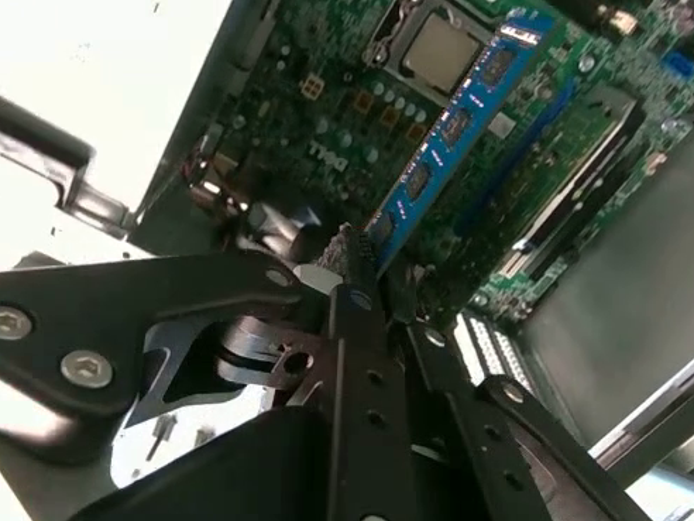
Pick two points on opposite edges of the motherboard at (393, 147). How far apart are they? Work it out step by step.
Real span ≈ 27.7 cm
Edge pixels: (217, 147), (672, 147)
Span in pixels = 672 − 217 = 455 px
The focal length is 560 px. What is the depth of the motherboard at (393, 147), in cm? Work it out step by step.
Distance = focal length × real span / span in pixels = 560 × 27.7 / 455 = 34.1 cm
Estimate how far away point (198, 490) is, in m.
0.07
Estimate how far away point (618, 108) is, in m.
0.27
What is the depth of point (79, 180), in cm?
20.7
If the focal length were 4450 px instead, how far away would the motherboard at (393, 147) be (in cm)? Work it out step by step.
Distance = focal length × real span / span in pixels = 4450 × 27.7 / 455 = 270.9 cm
